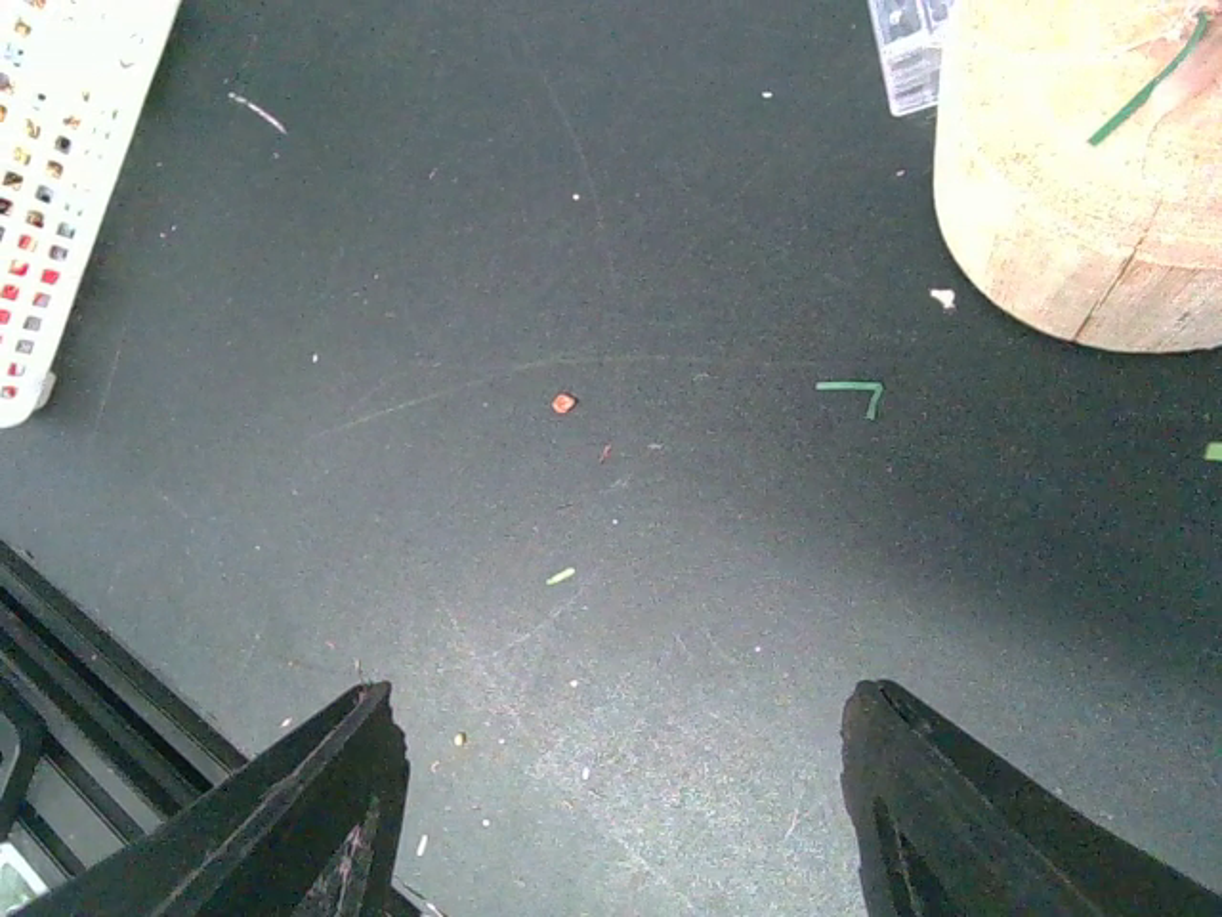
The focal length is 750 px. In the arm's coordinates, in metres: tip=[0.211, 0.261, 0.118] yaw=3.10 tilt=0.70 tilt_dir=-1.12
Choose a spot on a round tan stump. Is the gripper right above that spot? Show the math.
Round tan stump: at (1089, 239)
Spot straight below the gripper: (781, 646)
Offset right in the image ≈ 0.068 m
Offset up in the image ≈ 0.078 m
Image right, in the arm's axes = (cos(yaw), sin(yaw)) = (cos(3.10), sin(3.10)) = (-0.999, 0.042)
Image up, in the arm's axes = (-sin(yaw), cos(yaw)) = (-0.042, -0.999)
Move = offset right × image right + offset up × image up = 0.068 × (-0.999, 0.042) + 0.078 × (-0.042, -0.999) = (-0.071, -0.075) m
Target = tip + move = (0.211, 0.261) + (-0.071, -0.075) = (0.140, 0.186) m
Length of the move = √((-0.071)² + (-0.075)²) = 0.103 m
Lined up (within 0.02 m)? 0.103 ≥ 0.02, so no
